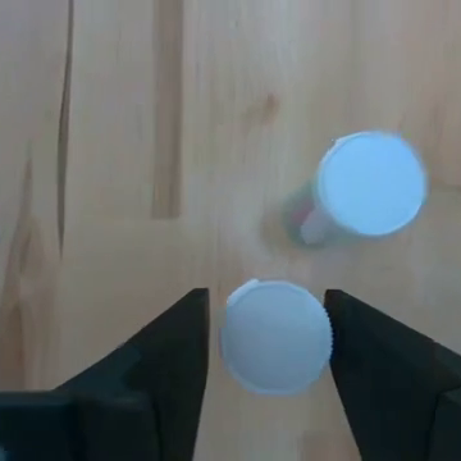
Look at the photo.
**What's the camera depth reading for the pinkish bottle at pixel x=361, y=192? Roughly is fine.**
0.10m

**I'm about to grab the pinkish bottle at pixel x=361, y=192. How wide is it? Roughly is fine.**
0.03m

**the depth at the white-capped bottle at pixel x=277, y=336? Roughly is fine.**
0.09m

